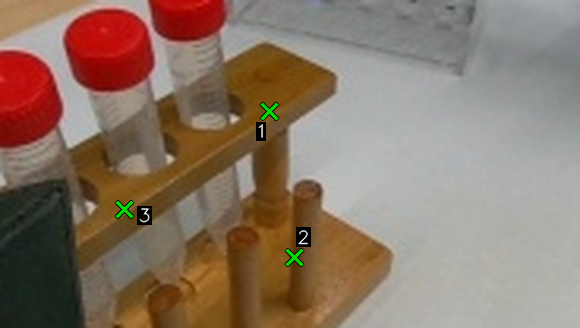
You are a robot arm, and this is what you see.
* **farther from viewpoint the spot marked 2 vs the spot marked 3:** The spot marked 2.
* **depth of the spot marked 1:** 23.0 cm.
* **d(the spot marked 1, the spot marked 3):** 6.1 cm.
